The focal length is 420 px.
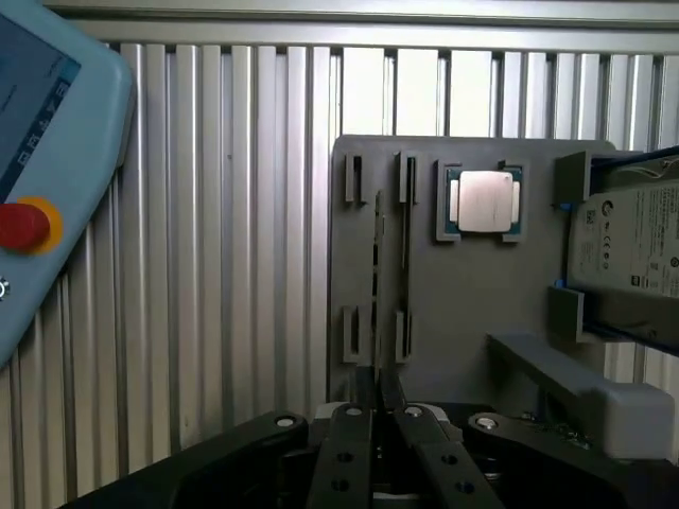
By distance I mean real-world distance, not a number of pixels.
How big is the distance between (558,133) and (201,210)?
0.893ft

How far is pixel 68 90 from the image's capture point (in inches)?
10.46

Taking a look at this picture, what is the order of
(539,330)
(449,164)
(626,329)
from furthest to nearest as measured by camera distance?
(539,330), (449,164), (626,329)

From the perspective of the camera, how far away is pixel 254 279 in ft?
1.020

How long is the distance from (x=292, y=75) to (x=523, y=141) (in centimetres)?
17.5

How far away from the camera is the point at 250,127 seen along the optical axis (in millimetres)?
306

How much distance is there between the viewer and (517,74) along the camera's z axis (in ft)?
1.005

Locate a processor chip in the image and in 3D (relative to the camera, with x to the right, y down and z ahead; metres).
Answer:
(484, 203), at (0.101, -0.039, 0.290)

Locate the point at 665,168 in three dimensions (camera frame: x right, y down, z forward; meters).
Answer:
(0.172, -0.048, 0.217)

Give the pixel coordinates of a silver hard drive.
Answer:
(637,245)

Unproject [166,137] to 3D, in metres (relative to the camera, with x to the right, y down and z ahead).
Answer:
(-0.127, -0.090, 0.305)

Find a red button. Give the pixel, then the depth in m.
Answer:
(23, 225), 0.252 m

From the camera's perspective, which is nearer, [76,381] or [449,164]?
[449,164]

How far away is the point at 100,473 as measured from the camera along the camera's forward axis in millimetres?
315

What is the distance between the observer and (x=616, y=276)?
251mm

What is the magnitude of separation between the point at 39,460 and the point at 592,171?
451mm

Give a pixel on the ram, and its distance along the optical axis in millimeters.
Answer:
(373,278), 305 millimeters

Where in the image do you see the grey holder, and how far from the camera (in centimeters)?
(468, 308), 30.8 centimeters

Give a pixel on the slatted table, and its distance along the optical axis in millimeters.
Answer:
(233, 265), 310 millimeters

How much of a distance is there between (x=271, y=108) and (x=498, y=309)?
0.223 meters

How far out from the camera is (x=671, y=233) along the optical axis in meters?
0.212

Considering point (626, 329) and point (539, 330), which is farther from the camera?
point (539, 330)

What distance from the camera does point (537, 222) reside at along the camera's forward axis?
1.000 ft
